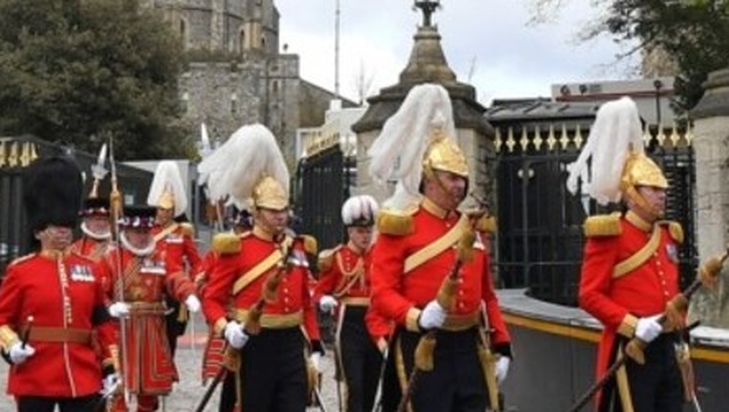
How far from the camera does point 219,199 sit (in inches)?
323

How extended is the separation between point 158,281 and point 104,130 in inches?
1372

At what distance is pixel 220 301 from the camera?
7.31 m

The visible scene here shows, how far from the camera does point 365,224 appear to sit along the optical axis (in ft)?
30.7

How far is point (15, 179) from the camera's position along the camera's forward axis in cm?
1794

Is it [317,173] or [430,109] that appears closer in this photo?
[430,109]

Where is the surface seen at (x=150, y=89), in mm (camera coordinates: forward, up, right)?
(44778, 4245, -7801)

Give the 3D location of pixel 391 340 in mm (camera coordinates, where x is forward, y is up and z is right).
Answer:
(6076, -660, 132)

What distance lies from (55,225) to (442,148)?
7.24ft

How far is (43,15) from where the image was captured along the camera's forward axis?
147 ft

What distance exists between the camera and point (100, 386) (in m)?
6.59

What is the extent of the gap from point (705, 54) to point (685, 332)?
57.9 feet

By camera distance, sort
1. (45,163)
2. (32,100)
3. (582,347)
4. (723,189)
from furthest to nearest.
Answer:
(32,100)
(723,189)
(582,347)
(45,163)

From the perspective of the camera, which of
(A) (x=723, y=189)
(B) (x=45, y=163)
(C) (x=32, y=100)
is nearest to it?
(B) (x=45, y=163)

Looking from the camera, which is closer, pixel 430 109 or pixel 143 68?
pixel 430 109

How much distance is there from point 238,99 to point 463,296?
71.5 metres

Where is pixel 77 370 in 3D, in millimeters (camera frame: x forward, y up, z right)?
(6457, -865, -1509)

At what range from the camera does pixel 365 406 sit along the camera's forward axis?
8942mm

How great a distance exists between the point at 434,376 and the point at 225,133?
6979cm

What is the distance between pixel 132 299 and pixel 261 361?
251cm

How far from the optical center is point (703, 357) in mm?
7369

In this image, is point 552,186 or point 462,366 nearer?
point 462,366

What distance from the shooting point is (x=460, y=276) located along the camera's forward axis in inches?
221
